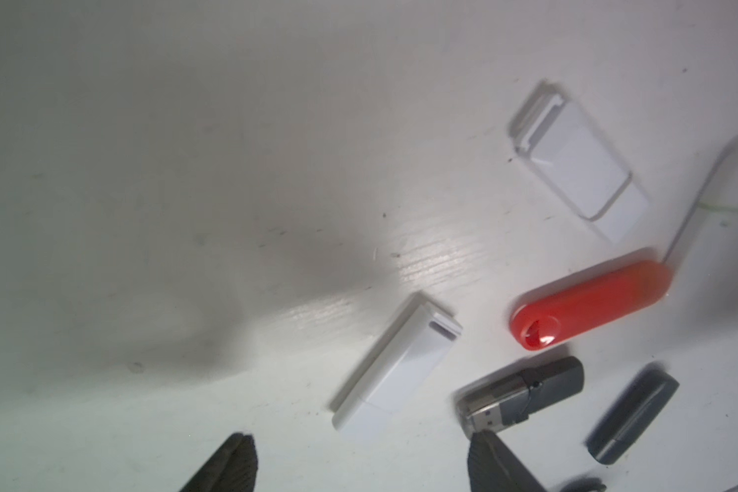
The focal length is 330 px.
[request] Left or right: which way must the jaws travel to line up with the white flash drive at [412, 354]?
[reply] For the white flash drive at [412, 354], it's right.
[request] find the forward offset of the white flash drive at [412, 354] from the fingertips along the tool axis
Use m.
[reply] About 0.027 m, forward only.
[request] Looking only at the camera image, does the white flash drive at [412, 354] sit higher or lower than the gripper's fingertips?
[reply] The white flash drive at [412, 354] is higher in the camera image.
